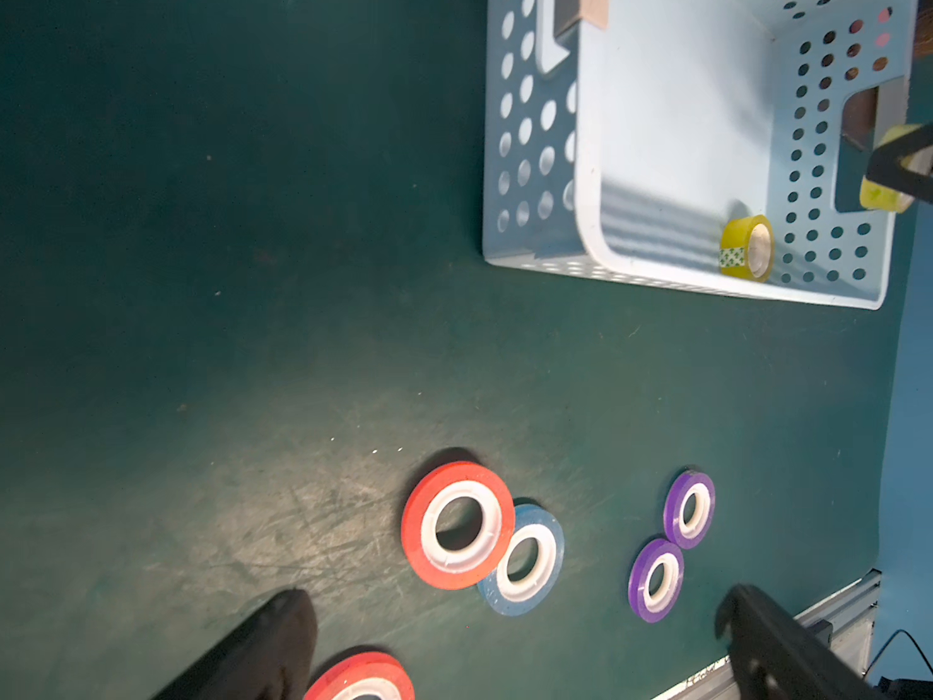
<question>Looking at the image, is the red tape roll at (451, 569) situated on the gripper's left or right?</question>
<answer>Left</answer>
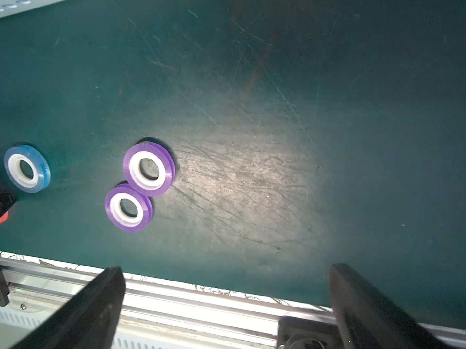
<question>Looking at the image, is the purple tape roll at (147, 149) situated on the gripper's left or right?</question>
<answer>Left</answer>
